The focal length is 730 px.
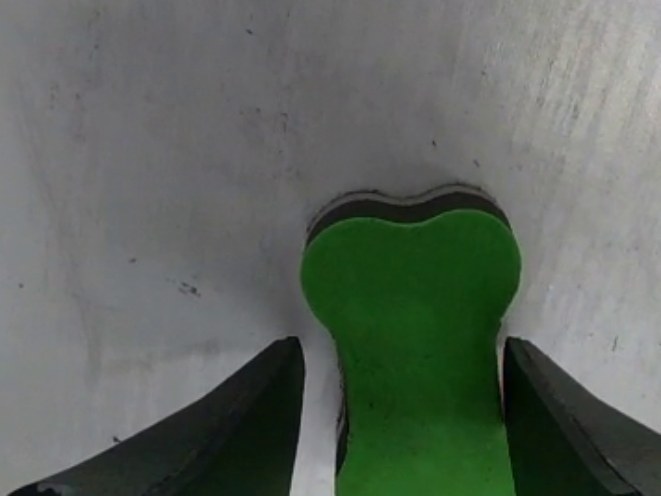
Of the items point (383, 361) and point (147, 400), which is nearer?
point (383, 361)

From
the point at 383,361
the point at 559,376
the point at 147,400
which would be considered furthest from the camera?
the point at 147,400

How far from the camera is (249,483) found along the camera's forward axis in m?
0.10

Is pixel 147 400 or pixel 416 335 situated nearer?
pixel 416 335

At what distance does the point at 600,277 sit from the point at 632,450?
7.0 cm

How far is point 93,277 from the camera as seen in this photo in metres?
0.16

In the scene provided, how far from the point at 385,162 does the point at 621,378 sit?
0.07 m

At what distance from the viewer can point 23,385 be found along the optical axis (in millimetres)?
168

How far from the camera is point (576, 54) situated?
0.13m

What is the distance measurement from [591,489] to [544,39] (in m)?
0.09

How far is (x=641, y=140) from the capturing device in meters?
0.14

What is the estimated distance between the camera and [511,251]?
129mm

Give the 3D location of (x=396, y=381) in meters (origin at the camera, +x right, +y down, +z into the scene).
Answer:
(0.013, 0.026, 0.140)

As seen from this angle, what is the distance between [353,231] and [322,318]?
0.02m

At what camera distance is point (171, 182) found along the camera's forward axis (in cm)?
14.6

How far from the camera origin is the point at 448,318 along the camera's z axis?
5.27 inches

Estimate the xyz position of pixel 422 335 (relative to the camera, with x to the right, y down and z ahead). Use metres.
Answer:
(0.017, 0.016, 0.136)

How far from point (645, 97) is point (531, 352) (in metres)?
0.05

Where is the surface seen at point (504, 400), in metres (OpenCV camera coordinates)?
(0.035, 0.030, 0.142)

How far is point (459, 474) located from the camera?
5.83 inches

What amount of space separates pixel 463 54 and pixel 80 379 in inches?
4.23

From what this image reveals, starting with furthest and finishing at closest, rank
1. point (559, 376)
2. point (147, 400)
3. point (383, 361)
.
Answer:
point (147, 400), point (383, 361), point (559, 376)

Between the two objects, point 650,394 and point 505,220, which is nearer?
point 505,220
